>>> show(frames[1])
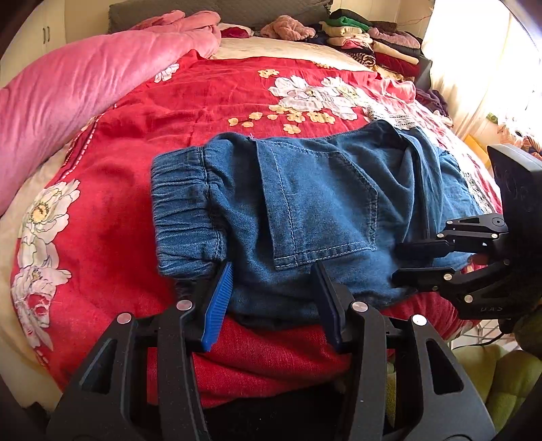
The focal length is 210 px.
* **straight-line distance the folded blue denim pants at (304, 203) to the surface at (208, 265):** 2.8 inches
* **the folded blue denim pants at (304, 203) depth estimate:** 5.4 inches
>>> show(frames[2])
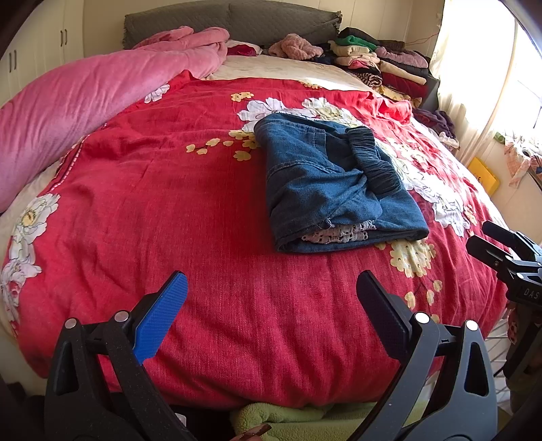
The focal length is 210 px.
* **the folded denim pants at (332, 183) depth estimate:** 6.4 inches
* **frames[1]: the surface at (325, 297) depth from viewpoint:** 3.3 inches
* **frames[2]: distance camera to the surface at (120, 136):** 10.3 inches
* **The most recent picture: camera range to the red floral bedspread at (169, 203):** 7.7 inches
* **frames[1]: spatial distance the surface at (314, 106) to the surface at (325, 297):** 12.2 inches
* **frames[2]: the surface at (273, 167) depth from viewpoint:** 7.1 inches
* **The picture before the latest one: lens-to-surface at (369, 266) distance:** 5.4 inches
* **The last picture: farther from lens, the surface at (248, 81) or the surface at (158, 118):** the surface at (248, 81)
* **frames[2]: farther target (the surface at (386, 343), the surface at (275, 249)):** the surface at (275, 249)
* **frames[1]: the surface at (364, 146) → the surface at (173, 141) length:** 9.2 inches
